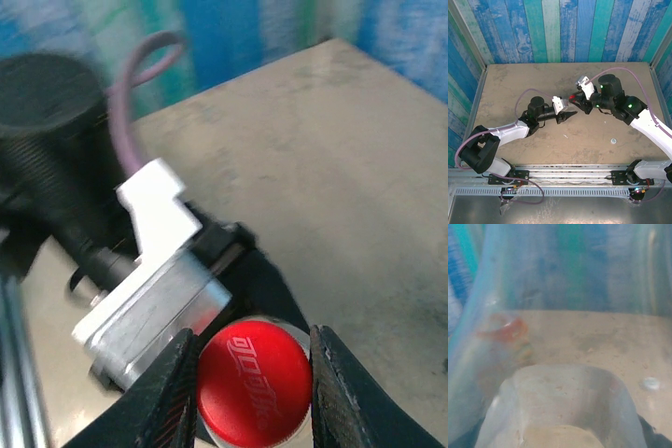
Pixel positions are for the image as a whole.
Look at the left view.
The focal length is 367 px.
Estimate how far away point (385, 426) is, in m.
0.05
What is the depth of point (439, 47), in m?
0.60
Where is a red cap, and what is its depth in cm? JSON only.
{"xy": [252, 383], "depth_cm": 8.1}
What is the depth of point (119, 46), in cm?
61.8
